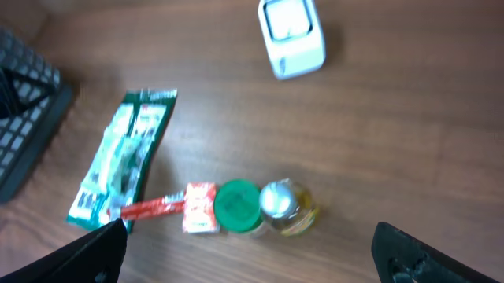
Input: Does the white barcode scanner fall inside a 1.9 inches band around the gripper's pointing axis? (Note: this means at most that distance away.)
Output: no
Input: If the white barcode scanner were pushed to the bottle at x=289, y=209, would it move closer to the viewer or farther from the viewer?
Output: closer
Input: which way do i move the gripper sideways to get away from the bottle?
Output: left
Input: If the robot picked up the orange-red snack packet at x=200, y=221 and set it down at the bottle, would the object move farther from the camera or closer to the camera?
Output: closer
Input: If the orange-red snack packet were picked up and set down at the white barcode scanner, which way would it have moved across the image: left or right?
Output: right
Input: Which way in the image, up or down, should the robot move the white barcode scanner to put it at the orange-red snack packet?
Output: down
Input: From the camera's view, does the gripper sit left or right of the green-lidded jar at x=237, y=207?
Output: right
